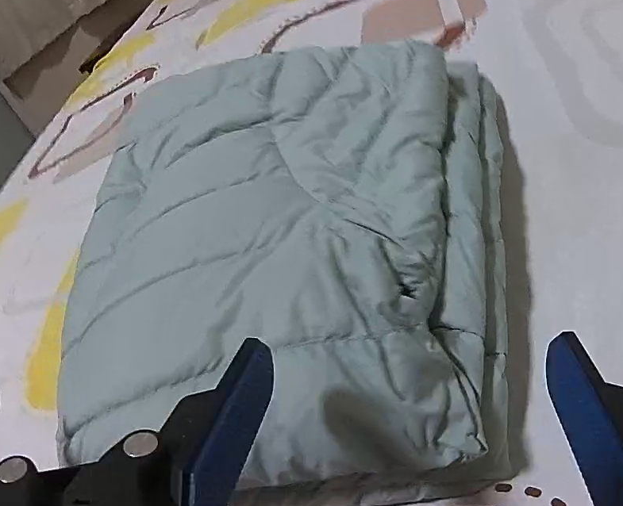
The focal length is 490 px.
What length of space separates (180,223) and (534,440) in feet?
0.533

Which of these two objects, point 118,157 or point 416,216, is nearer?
point 416,216

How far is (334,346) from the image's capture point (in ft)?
0.438

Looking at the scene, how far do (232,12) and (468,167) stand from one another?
0.677 metres

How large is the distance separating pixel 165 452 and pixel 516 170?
0.221m

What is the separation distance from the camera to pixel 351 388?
127 mm

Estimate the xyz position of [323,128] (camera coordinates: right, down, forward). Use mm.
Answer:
(5, -58, 222)

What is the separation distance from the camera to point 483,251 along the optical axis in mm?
170

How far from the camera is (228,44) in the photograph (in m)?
0.607

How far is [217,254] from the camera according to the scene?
0.177 metres

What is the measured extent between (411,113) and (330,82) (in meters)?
0.061

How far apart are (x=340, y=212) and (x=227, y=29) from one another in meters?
0.594

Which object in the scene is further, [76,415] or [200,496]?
[76,415]

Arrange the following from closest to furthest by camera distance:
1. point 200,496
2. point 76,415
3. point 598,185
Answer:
point 200,496, point 76,415, point 598,185

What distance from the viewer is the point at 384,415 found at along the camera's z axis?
0.125 metres

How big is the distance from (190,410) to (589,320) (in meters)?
0.154

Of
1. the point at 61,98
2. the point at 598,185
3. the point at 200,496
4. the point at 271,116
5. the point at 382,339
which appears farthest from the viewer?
the point at 61,98

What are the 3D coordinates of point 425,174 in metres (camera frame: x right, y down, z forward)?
(0.043, -0.030, 0.181)

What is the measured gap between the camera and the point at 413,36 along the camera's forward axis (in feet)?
1.292

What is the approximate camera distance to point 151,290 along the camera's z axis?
17.9 centimetres

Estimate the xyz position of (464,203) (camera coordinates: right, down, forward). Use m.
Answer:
(0.058, -0.019, 0.178)

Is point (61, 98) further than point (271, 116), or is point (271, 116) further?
point (61, 98)

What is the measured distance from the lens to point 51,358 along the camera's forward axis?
1.067 ft
